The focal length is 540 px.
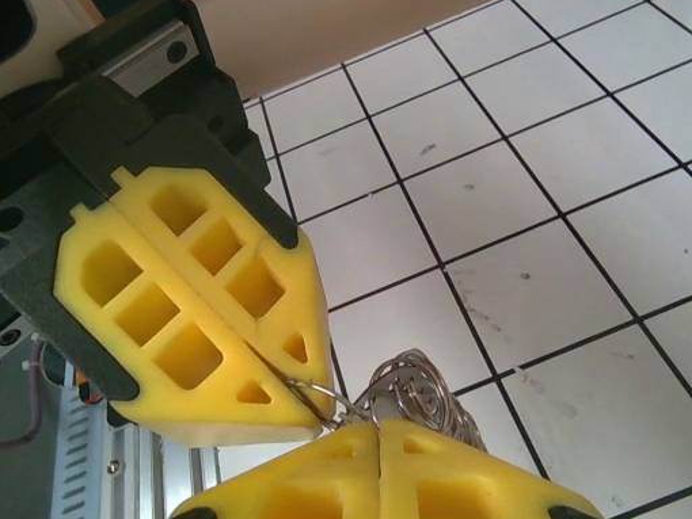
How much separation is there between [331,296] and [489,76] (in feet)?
0.903

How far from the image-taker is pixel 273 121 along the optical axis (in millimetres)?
578

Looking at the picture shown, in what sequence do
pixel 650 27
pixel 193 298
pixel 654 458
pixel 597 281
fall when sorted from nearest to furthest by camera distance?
pixel 193 298 → pixel 654 458 → pixel 597 281 → pixel 650 27

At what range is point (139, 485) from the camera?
0.382 m

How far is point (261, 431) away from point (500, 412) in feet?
0.858

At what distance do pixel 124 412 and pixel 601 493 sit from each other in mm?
286

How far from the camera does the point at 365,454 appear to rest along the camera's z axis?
0.078m

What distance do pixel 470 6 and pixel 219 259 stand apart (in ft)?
1.921

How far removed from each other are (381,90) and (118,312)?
495mm

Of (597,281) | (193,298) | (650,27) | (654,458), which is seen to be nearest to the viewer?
(193,298)

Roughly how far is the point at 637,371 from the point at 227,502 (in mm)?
325

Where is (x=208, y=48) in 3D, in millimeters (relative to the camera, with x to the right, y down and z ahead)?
(-38, -58, 147)

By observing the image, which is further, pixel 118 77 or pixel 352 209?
pixel 352 209

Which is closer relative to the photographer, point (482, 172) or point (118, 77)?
point (118, 77)

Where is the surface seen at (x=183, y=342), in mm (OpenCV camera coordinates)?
(-32, 16, 108)

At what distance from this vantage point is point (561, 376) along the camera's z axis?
336 millimetres

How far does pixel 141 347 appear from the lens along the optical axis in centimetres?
10.4

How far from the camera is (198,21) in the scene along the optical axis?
5.55 inches

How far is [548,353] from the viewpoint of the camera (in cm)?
34.7

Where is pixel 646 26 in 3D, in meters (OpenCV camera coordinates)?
(0.288, -0.223, 0.495)

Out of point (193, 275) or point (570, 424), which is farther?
point (570, 424)

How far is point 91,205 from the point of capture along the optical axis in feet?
0.361

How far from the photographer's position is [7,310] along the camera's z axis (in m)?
0.139
